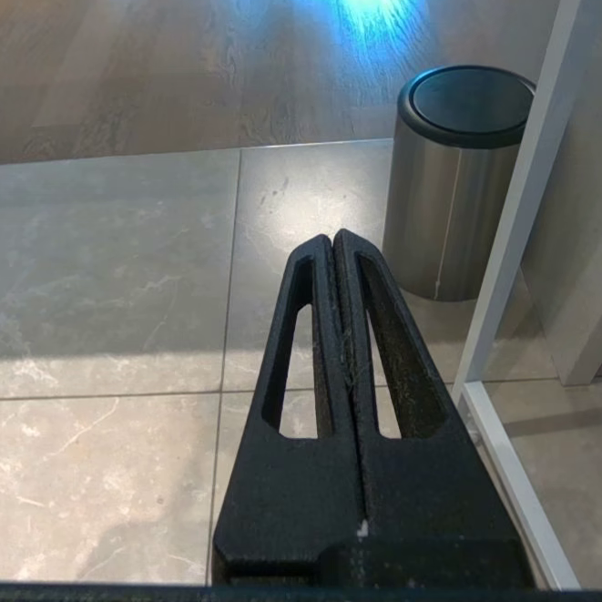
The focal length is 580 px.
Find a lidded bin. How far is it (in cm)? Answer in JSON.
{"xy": [457, 173], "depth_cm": 77.6}
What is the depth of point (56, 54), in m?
1.557
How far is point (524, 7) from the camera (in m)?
0.896
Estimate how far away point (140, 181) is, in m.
1.191
